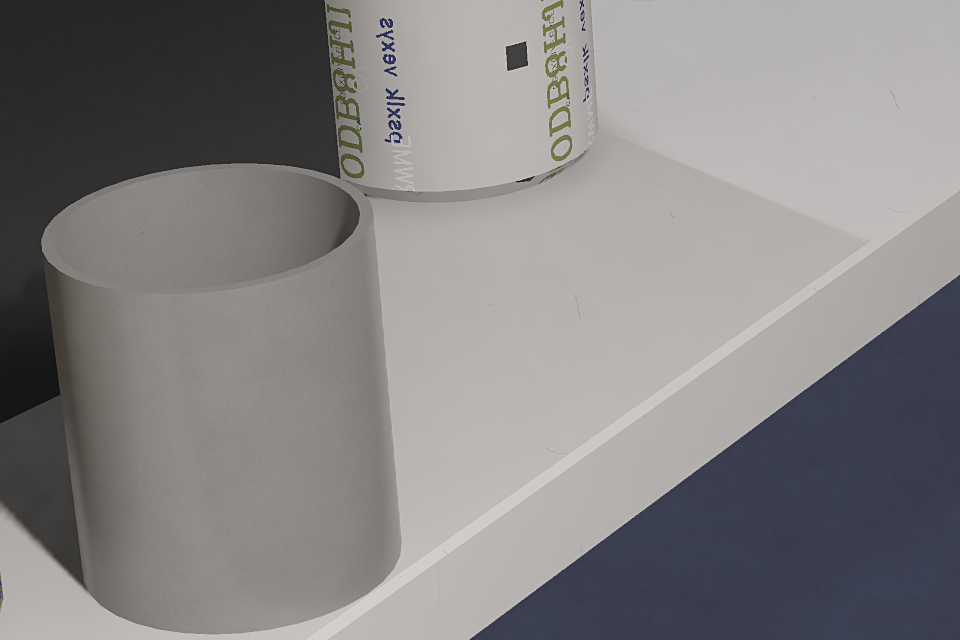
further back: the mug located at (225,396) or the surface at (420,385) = the surface at (420,385)
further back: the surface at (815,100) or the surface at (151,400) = the surface at (815,100)
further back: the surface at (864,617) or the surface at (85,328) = the surface at (864,617)
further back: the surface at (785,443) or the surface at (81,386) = the surface at (785,443)
